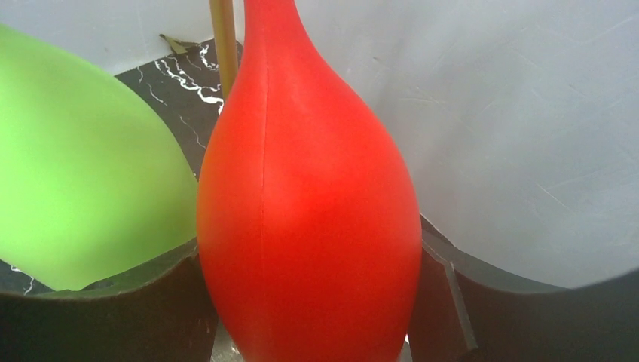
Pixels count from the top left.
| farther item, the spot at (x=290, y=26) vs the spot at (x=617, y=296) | spot at (x=290, y=26) |
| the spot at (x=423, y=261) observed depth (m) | 0.093 |
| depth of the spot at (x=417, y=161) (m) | 0.364 |
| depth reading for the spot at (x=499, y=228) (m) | 0.328 |
